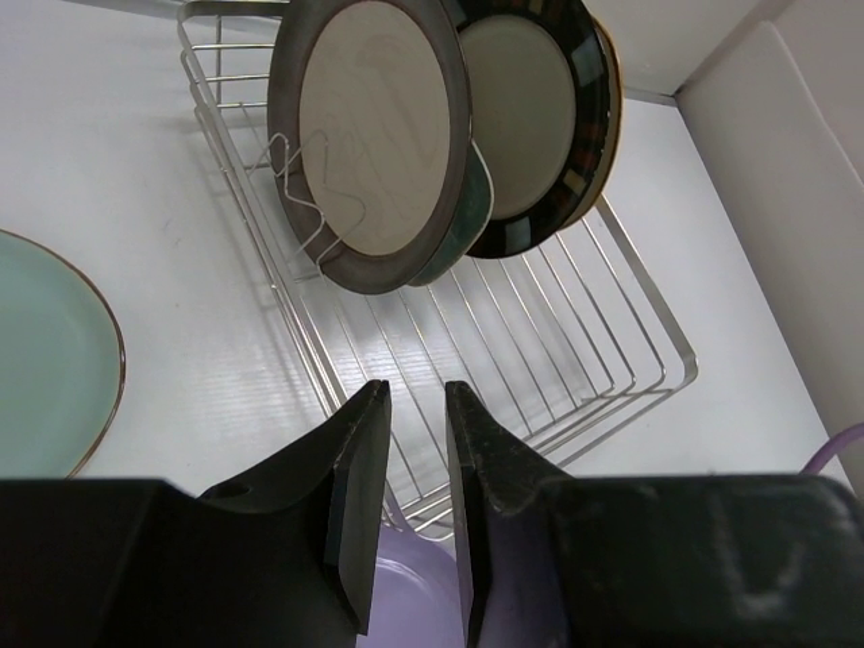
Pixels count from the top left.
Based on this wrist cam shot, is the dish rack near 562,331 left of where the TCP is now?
no

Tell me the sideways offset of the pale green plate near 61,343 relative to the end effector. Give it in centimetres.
23.7 cm left

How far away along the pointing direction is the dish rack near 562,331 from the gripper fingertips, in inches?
10.2 in

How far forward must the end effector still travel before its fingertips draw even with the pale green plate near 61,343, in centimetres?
12.7 cm

